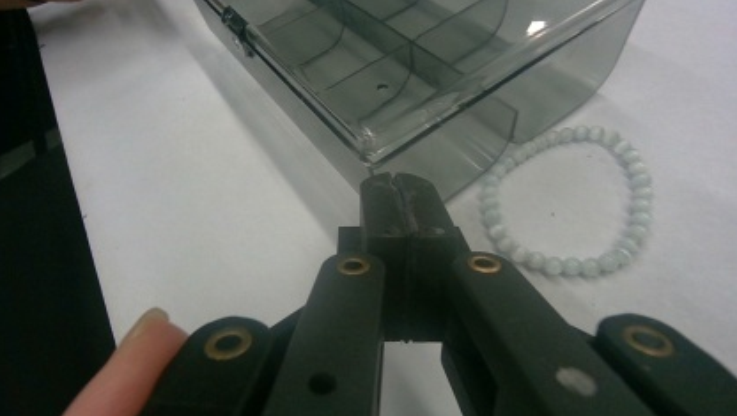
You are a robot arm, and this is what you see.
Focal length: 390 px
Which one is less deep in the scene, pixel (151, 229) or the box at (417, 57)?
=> The closer one is pixel (151, 229).
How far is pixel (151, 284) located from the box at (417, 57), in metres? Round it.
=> Estimated: 0.16 metres.
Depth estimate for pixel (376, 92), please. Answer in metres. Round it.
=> The depth is 0.19 metres.
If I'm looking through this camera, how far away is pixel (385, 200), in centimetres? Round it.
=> About 9 centimetres.
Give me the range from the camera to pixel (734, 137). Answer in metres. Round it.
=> Around 0.15 metres.
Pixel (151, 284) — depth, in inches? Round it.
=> Depth: 6 inches.
